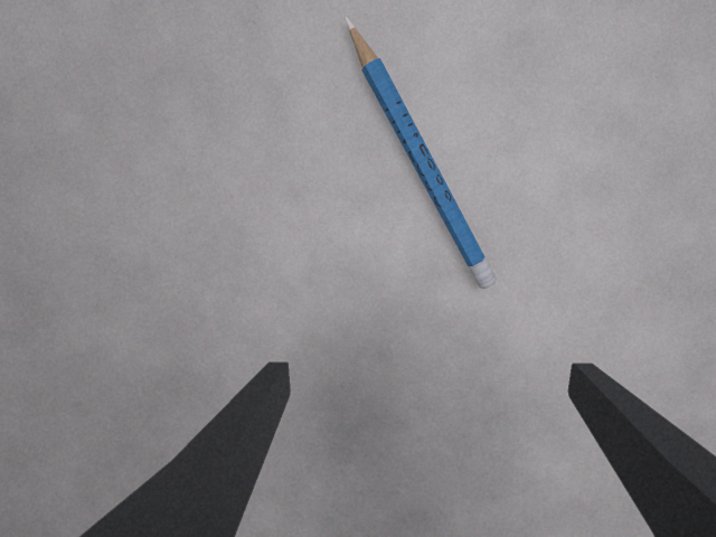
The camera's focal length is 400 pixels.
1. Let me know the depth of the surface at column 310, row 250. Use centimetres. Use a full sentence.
In camera coordinates, the surface at column 310, row 250 has a depth of 23.0cm.
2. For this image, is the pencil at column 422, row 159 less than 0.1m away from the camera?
no
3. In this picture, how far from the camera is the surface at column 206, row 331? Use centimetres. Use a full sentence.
The distance between the lens and the surface at column 206, row 331 is 25.3cm.
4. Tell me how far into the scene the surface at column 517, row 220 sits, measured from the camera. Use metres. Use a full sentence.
The surface at column 517, row 220 is at a depth of 0.209m.
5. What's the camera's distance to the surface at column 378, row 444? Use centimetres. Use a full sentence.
From the lens, the surface at column 378, row 444 is about 26.2cm away.
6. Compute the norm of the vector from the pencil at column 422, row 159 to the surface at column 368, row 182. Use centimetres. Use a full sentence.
The segment joining the pencil at column 422, row 159 and the surface at column 368, row 182 has a length of 3.2cm.
